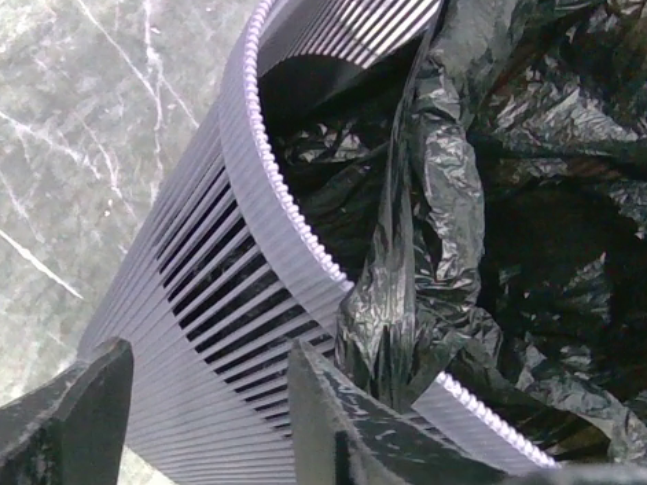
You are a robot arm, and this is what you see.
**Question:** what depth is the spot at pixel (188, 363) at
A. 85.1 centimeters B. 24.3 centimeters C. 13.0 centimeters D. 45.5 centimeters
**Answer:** B

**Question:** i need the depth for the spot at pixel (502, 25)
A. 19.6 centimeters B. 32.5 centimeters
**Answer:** A

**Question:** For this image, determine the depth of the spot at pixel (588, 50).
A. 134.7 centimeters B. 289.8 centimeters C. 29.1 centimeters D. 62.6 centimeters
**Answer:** C

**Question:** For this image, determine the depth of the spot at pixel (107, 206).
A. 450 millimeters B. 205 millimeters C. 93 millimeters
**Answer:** A

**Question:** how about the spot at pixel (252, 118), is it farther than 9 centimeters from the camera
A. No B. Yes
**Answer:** B

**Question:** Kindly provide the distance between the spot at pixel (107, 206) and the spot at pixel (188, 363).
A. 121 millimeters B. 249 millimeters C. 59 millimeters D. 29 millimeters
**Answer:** B

